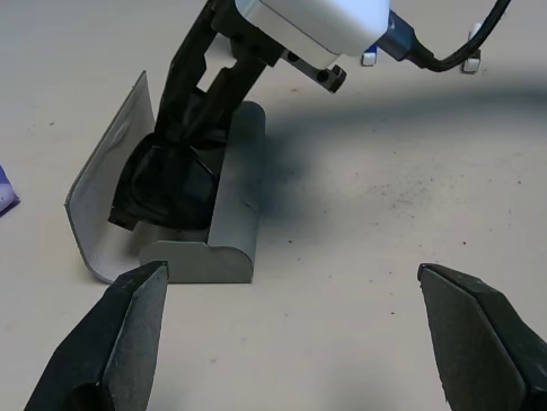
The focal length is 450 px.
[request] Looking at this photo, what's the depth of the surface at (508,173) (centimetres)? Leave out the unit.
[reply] 27.2
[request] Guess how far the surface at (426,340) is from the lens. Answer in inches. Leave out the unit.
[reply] 7.3
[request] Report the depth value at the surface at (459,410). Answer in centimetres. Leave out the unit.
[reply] 9.4
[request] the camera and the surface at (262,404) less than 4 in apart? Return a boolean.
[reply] false
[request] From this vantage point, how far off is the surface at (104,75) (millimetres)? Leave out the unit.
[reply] 447
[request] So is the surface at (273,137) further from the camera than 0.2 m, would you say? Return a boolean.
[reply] true
